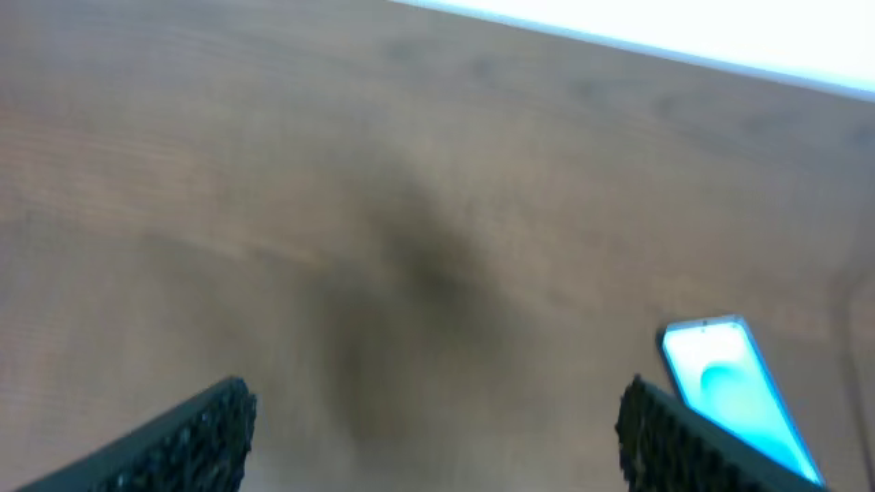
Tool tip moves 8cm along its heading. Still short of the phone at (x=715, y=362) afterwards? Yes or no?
yes

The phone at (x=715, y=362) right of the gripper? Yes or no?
yes

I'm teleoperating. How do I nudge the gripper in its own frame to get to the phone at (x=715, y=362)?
right 20.3cm; down 14.7cm; forward 18.3cm

